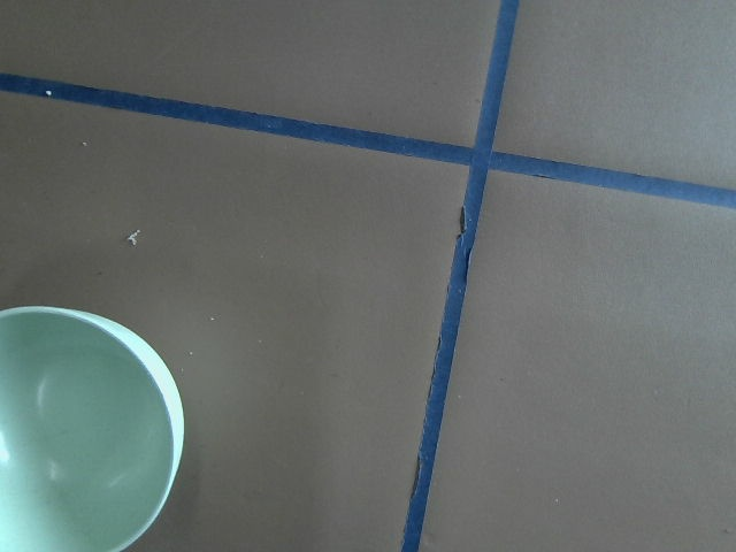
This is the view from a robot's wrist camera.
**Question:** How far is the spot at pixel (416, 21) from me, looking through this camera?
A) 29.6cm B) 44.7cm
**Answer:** A) 29.6cm

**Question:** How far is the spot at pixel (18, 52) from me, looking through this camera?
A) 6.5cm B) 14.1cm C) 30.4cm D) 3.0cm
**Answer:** C) 30.4cm

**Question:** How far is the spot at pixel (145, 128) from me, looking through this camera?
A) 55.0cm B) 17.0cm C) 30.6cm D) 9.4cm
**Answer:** C) 30.6cm

